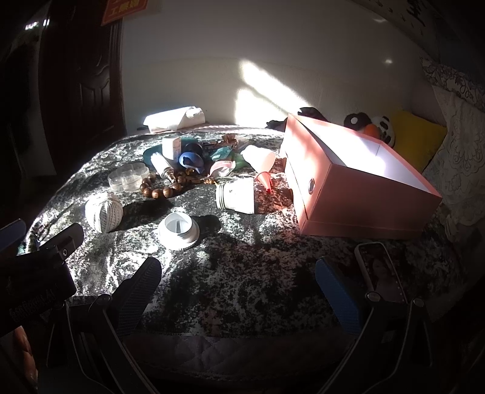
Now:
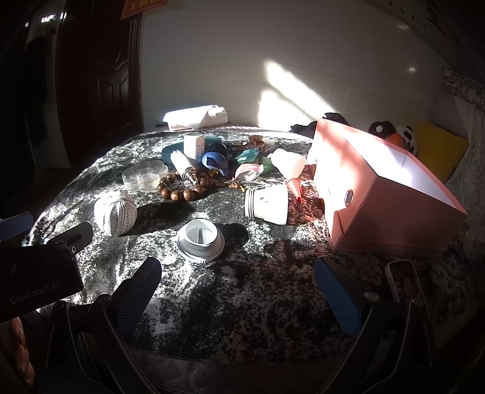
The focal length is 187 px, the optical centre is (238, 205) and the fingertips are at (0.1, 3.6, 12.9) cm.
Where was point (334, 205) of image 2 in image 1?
[301, 194]
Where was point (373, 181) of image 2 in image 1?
[328, 169]
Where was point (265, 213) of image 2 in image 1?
[233, 204]
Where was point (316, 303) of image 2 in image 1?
[283, 281]
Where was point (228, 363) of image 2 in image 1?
[205, 336]
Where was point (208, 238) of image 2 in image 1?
[185, 229]
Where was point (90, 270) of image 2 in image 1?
[84, 264]
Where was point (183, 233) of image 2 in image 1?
[163, 225]
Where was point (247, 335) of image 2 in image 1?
[221, 311]
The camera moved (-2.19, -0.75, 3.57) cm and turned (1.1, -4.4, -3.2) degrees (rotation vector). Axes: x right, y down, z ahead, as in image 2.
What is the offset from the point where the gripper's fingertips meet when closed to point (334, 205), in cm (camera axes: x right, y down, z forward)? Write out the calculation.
Same point in image 1: (301, 194)
Lens distortion: too large to triangulate
Estimated depth ≈ 28.9 cm
Right of the camera ≈ 16.6 cm
Down from the camera ≈ 0.0 cm
From the fingertips = (right, down, depth) − fingertips = (16.6, 0.0, 28.9) − (0.1, 3.6, 12.9) = (16.5, -3.6, 16.0) cm
Between the fingers? no
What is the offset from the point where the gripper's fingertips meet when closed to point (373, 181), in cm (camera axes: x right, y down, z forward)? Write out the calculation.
Same point in image 1: (328, 169)
Lens distortion: too large to triangulate
Estimated depth ≈ 18.0 cm
Right of the camera ≈ 16.3 cm
Down from the camera ≈ -2.9 cm
From the fingertips = (right, down, depth) − fingertips = (16.3, -2.9, 18.0) − (0.1, 3.6, 12.9) = (16.2, -6.5, 5.1) cm
Between the fingers? no
